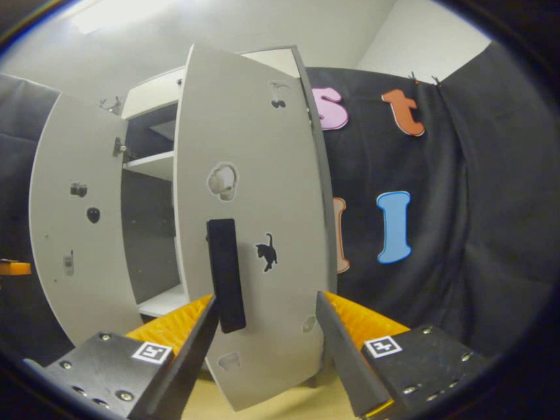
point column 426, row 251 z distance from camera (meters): 0.72
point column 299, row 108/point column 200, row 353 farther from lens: point column 299, row 108
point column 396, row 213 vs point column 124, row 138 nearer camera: point column 124, row 138
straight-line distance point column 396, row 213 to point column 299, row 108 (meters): 0.61
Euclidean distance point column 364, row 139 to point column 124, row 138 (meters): 0.81
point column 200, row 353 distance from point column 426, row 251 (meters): 0.94
